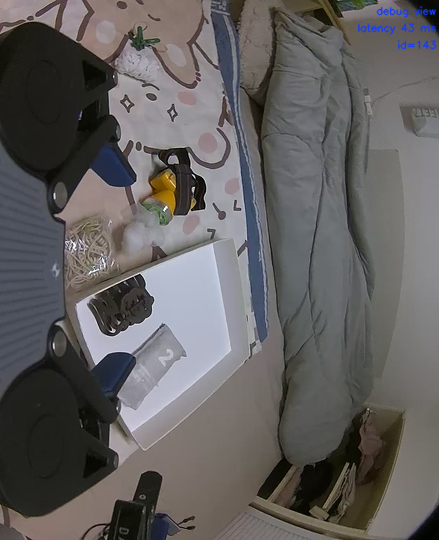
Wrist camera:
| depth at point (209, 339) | 0.50 m. |
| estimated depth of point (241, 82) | 0.52 m. |
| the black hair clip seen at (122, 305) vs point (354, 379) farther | Point (354, 379). |
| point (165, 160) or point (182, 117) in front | Point (165, 160). |
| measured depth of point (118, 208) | 0.34 m. |
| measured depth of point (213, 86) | 0.44 m. |
